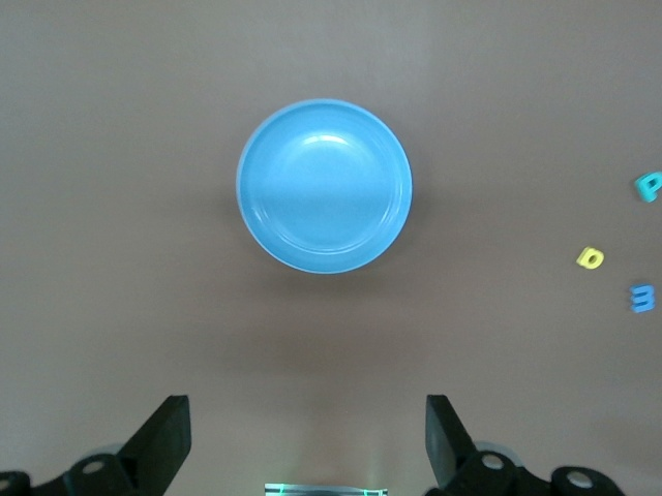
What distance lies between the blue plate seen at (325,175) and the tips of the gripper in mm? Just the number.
338
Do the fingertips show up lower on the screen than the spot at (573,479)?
no
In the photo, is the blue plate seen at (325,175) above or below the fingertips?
above
